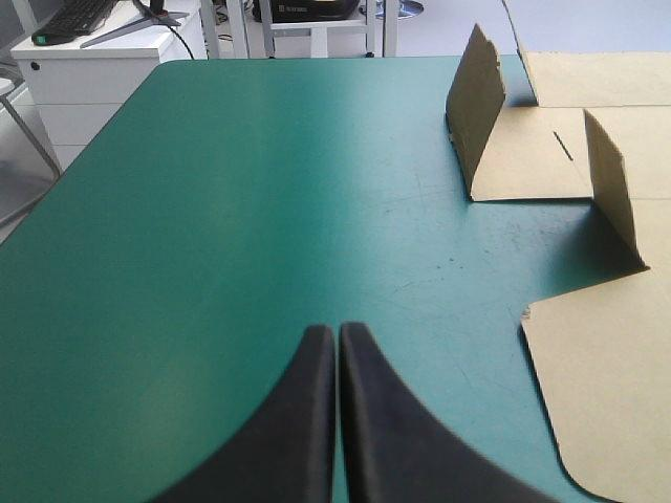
end effector approach distance the box at [603, 378] - 15.4 centimetres.
side offset from the fingertips to the box at [603, 378] - Right 16.0 centimetres.
